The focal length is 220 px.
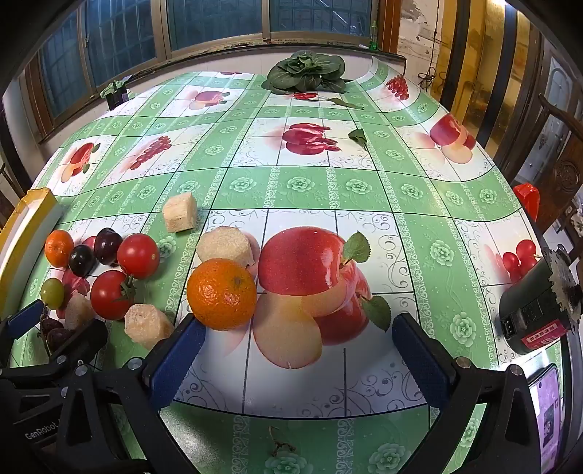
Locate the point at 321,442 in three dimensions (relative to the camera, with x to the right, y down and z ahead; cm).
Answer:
(1.1, 9.1, 7.7)

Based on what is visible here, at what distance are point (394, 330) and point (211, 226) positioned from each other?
138 mm

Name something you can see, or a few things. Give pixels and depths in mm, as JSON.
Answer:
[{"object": "round glossy orange mandarin", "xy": [222, 293], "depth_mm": 92}]

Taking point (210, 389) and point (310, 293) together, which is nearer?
point (210, 389)

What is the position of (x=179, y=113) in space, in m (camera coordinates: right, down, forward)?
(-0.220, -0.256, 0.318)

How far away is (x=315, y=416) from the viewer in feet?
0.280

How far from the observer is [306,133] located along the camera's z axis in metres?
0.243

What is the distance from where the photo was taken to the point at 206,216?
6.36 inches

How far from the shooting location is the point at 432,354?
6.8 centimetres

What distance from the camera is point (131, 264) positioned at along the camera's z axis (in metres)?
0.110

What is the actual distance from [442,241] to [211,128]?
30.8 cm

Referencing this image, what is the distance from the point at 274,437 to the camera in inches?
3.10

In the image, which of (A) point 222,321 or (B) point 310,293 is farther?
(B) point 310,293

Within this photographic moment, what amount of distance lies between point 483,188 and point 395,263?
0.537ft

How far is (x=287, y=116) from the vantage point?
0.280 m

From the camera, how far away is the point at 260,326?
0.114 meters

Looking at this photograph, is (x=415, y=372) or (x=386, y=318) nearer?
(x=415, y=372)

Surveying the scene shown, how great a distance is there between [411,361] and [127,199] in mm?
268
